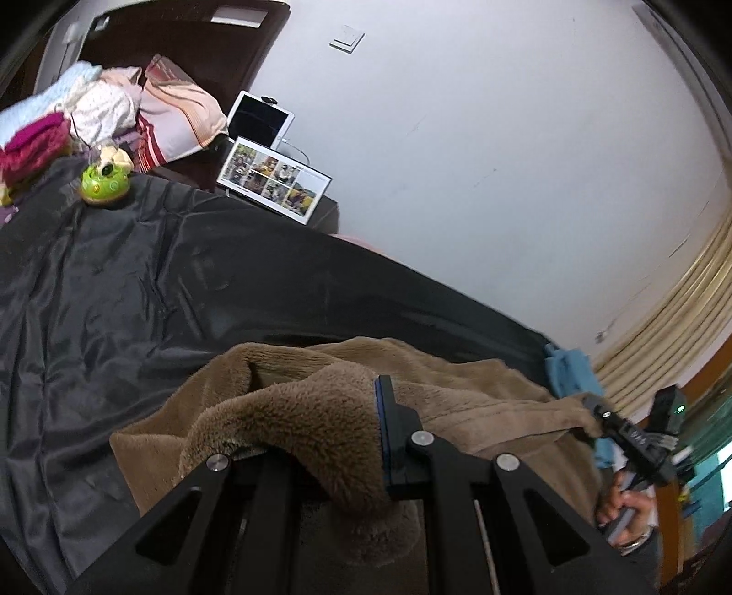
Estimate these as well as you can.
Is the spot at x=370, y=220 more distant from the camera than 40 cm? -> yes
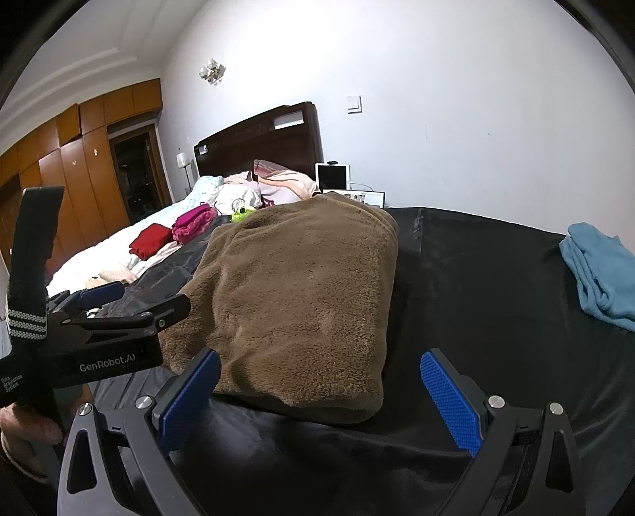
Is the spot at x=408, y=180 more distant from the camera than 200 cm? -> no
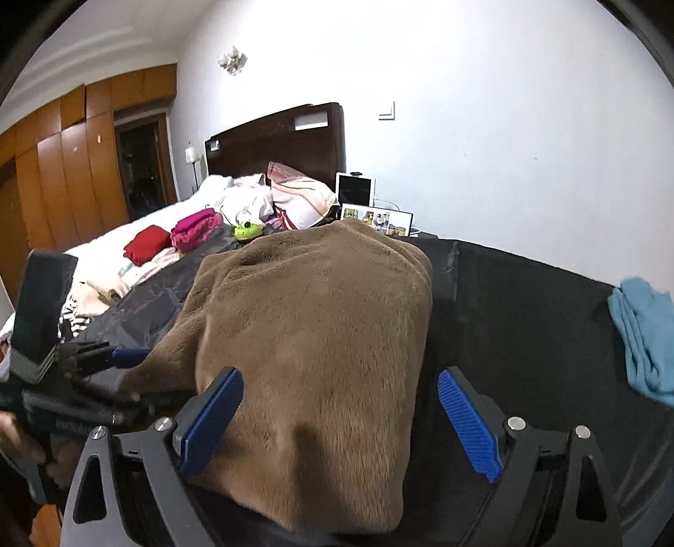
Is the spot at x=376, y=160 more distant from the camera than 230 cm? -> no
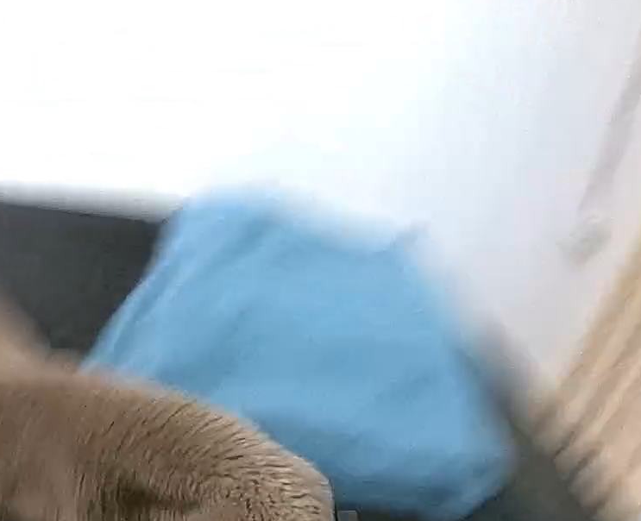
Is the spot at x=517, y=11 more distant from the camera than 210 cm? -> no
